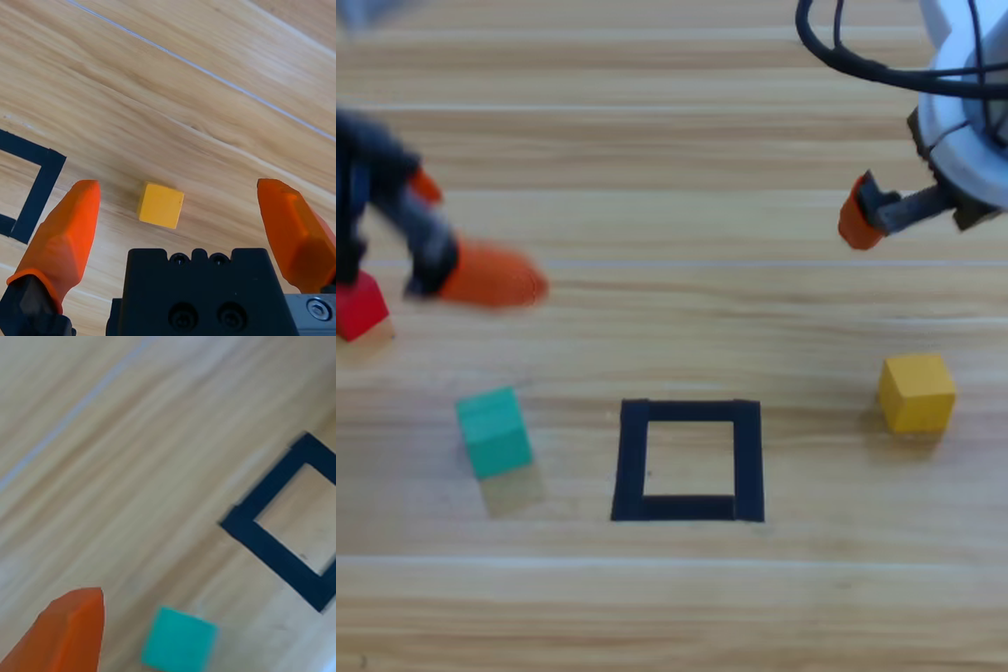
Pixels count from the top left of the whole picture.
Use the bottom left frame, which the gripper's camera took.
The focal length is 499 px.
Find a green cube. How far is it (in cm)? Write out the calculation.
Location: (178, 643)
Edge pixels: (149, 633), (208, 655)
Size in the image = sqrt((208 - 149)^2 + (655 - 633)^2) = 63 px
Real size: about 4.2 cm
Distance from the camera = focal length * real size / size in the image = 499 * 4.2 / 63 = 33.3 cm
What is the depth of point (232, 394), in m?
0.399
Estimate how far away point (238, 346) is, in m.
0.407
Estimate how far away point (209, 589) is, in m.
0.372
